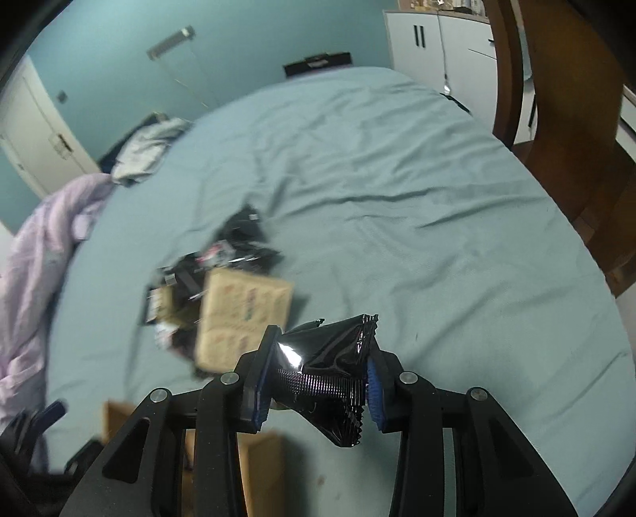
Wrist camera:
[request] Quick one: depth of the black snack packet at [330, 378]? Answer in a sentence.
[reply] The black snack packet at [330, 378] has a depth from the camera of 9.2 cm.
[request] Along the viewing direction, how far away is pixel [499, 123]? Answer in a sentence.
[reply] Pixel [499, 123] has a depth from the camera of 35.4 cm.
[request] Pixel [380, 442] vs pixel [255, 251], which is nearer the lens? Answer in a sentence.
[reply] Checking pixel [380, 442] against pixel [255, 251], the one with less depth is pixel [380, 442].
[request] How much extra depth does pixel [315, 208] have over pixel [307, 336]? Answer in a sentence.
[reply] Measured from the camera, pixel [315, 208] sits behind pixel [307, 336] by 19.4 cm.
[request] Could you estimate how far pixel [379, 172] is from the camera? Answer in a sentence.
[reply] Pixel [379, 172] is at a depth of 30.9 cm.
[request] Find the depth of pixel [374, 107]. Answer in a sentence.
[reply] The z-distance from the camera to pixel [374, 107] is 41.7 cm.
[request] Judging from the image, how far is the black snack packet at [330, 378] from pixel [379, 172]? Answer in a sentence.
[reply] The black snack packet at [330, 378] and pixel [379, 172] sit about 29.1 cm from each other.
